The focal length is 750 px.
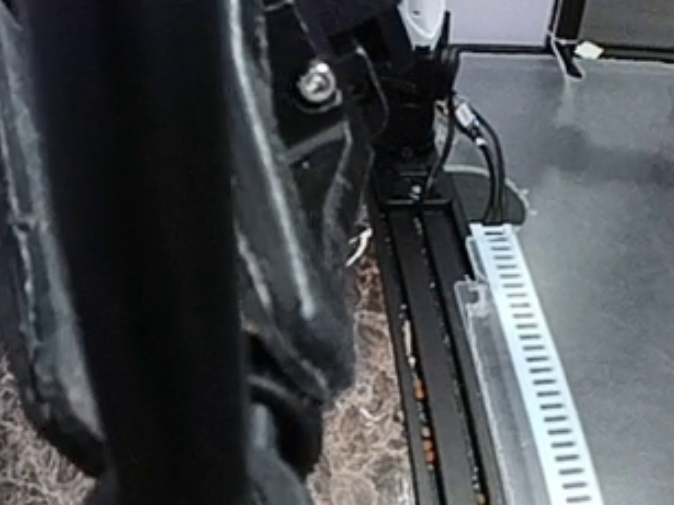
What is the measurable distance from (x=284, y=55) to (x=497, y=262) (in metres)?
0.533

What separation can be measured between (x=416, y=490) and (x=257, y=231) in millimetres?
433

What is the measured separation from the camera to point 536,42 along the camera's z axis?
0.928m

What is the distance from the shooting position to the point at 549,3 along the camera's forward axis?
88.9 cm

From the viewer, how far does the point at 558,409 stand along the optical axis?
0.523 m

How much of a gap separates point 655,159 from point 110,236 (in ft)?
2.683

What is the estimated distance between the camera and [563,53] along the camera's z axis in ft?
2.957

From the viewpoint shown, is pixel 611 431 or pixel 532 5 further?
pixel 532 5

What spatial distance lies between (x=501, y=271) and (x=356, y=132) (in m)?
0.515

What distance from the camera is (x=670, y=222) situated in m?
0.692

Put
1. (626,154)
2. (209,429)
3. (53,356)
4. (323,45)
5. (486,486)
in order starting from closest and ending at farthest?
(209,429)
(53,356)
(323,45)
(486,486)
(626,154)

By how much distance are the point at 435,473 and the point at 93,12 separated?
489 millimetres

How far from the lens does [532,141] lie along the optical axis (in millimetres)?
771

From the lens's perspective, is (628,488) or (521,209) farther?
(521,209)

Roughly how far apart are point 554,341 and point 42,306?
0.539m

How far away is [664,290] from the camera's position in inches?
24.45

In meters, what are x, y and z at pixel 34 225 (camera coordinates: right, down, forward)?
(-0.035, -0.003, 0.082)

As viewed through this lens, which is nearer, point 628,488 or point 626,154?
point 628,488

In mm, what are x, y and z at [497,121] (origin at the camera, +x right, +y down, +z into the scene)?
(174, -137, 791)

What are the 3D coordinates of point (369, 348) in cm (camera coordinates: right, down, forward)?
(2.5, 7.0, 55.7)

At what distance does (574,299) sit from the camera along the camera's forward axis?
60.7 centimetres

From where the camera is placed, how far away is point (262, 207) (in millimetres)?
75

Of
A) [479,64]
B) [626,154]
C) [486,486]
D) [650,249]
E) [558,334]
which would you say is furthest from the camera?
[479,64]
